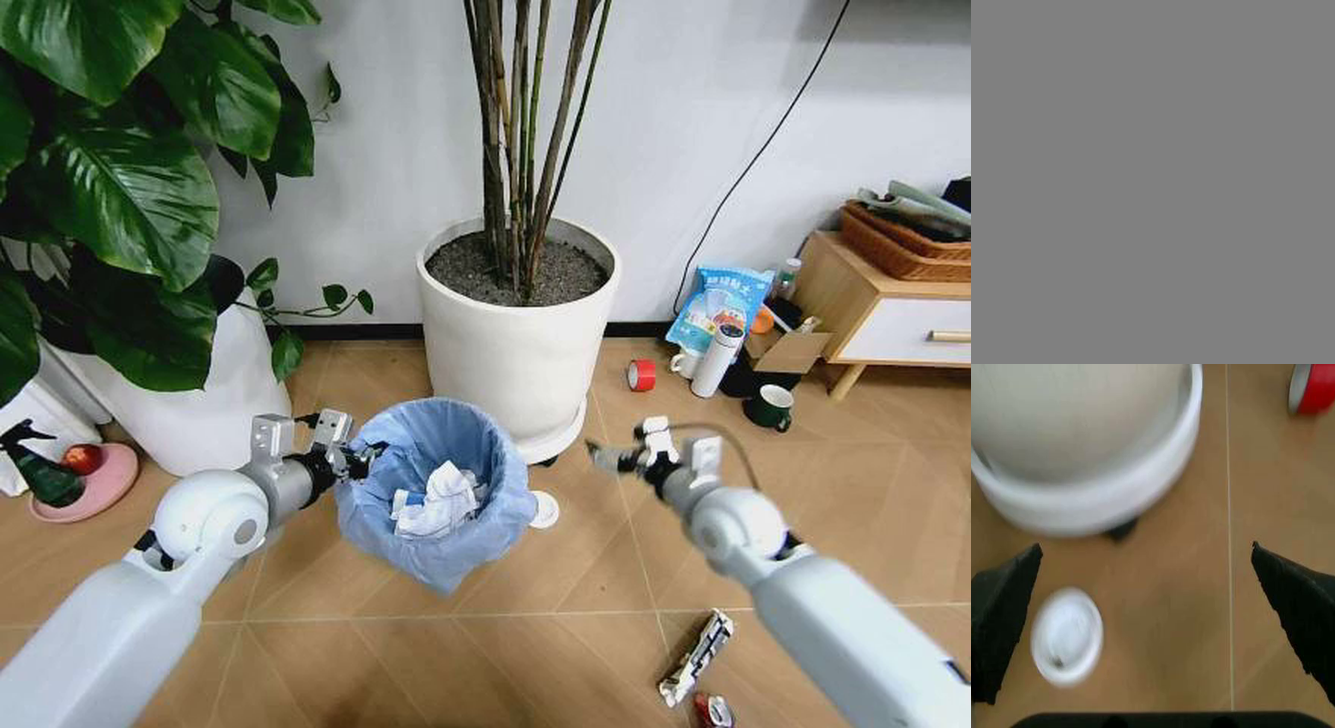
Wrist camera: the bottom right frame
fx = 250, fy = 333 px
width across the white lid at 1066,634 ... 0.099m
